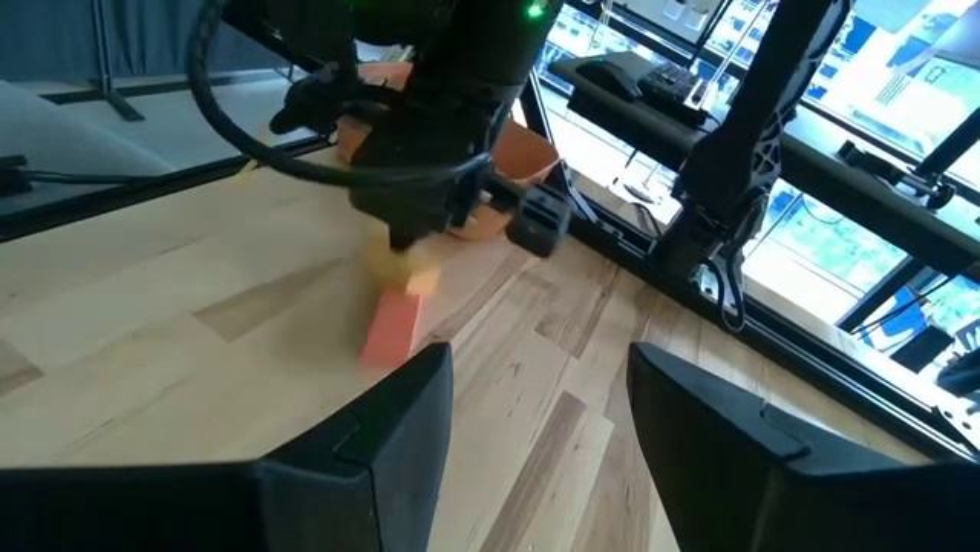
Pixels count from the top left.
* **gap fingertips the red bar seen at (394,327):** 0.23 meters
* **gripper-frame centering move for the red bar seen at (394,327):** left by 0.08 meters and down by 0.09 meters
